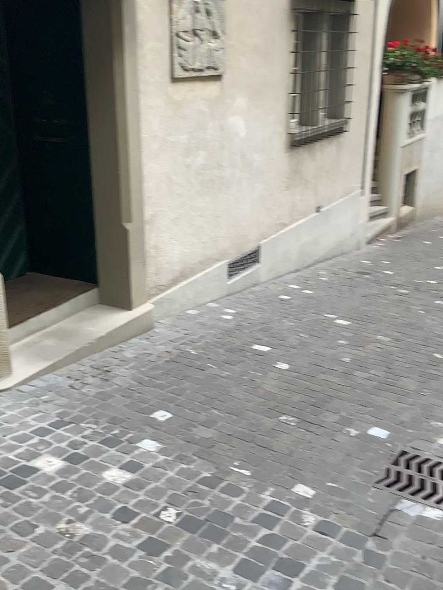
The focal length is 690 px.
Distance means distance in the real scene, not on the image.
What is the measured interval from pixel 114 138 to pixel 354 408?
2.35 metres

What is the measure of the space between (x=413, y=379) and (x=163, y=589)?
8.97 ft

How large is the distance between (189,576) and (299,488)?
84 centimetres

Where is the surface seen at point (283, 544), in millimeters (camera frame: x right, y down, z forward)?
(236, 954, 2663)

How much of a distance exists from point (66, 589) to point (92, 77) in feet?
11.3

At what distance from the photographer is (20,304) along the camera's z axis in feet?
15.7

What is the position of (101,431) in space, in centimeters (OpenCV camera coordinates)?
(-60, 68, 345)

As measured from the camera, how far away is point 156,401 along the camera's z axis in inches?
153

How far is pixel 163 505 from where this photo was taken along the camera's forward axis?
2.83 metres

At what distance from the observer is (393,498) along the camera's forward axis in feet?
10.2

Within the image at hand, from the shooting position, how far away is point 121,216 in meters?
4.81

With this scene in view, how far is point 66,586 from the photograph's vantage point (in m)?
2.28

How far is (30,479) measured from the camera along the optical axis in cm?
291

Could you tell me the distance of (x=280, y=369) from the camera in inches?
179

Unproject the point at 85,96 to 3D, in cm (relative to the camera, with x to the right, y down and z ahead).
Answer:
(-95, -138, 475)

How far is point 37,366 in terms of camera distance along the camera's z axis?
4103 mm
